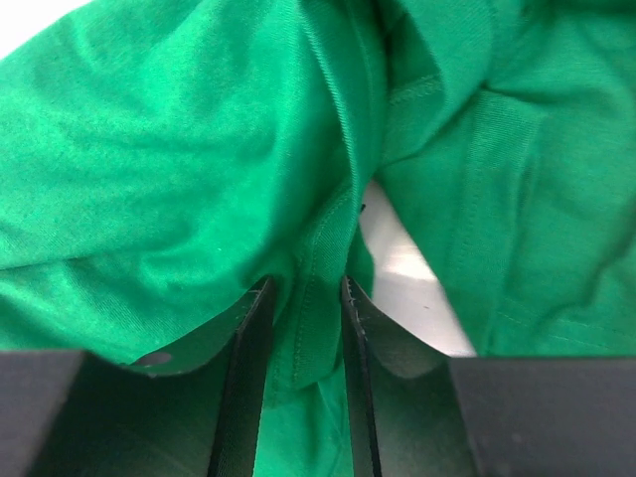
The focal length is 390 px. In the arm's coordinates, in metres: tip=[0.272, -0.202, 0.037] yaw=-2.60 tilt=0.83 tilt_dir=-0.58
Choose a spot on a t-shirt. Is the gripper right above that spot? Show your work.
T-shirt: pixel (195, 144)
Spot straight below the gripper: (304, 304)
Offset right in the image ~ -0.026 m
Offset up in the image ~ 0.058 m
Image right, in the arm's axes = (cos(yaw), sin(yaw)) = (cos(-2.60), sin(-2.60)) = (-0.857, -0.516)
Image up, in the arm's axes = (-sin(yaw), cos(yaw)) = (0.516, -0.857)
Move = offset right * image right + offset up * image up = -0.026 * (-0.857, -0.516) + 0.058 * (0.516, -0.857) = (0.052, -0.036) m
Goal = tip + move = (0.272, -0.202) + (0.052, -0.036) = (0.324, -0.238) m
Distance to move = sqrt(0.052**2 + (-0.036)**2) = 0.063 m
Lined up (within 0.02 m)? 0.063 >= 0.02, so no
